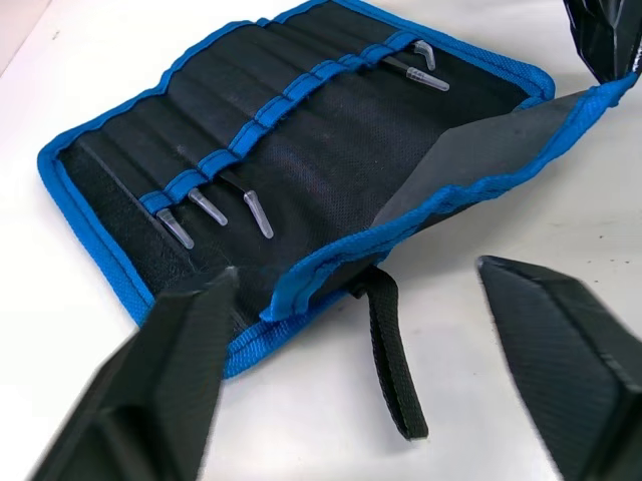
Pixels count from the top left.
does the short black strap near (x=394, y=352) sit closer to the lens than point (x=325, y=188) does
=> yes
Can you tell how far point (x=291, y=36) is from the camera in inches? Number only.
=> 9.3
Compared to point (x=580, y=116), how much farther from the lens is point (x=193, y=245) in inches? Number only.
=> 1.4
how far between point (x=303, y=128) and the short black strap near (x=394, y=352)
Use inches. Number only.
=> 4.6
